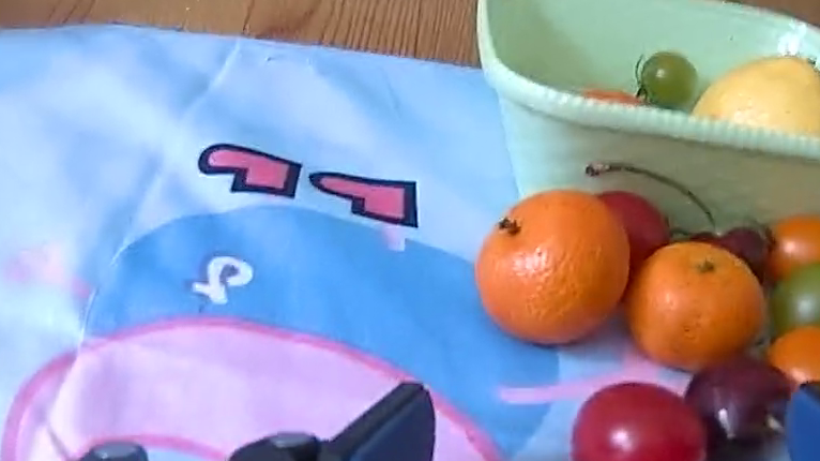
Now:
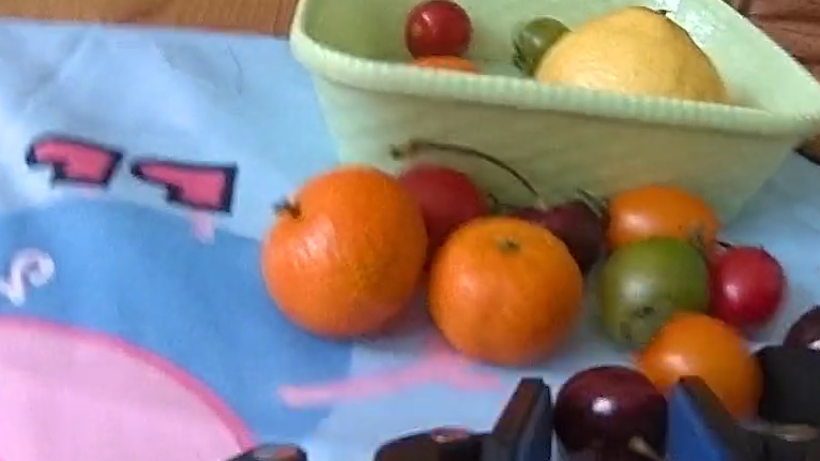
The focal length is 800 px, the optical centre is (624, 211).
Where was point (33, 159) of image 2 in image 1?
[208, 165]
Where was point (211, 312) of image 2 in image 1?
[419, 318]
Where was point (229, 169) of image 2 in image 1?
[408, 185]
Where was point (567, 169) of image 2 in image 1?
[734, 198]
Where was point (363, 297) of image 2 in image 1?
[578, 308]
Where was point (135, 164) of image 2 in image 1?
[313, 176]
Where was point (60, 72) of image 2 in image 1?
[214, 82]
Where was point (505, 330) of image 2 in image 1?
[701, 341]
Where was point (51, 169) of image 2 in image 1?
[231, 177]
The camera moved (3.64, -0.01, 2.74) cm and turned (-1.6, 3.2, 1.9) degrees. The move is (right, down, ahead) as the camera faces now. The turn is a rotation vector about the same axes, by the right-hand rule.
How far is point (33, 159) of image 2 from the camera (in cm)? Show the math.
Same point in image 1: (208, 165)
Lens distortion: too large to triangulate
Estimated depth ≈ 20.4 cm
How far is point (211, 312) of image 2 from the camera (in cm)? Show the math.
Same point in image 1: (419, 318)
Lens distortion: too large to triangulate
Estimated depth ≈ 17.7 cm
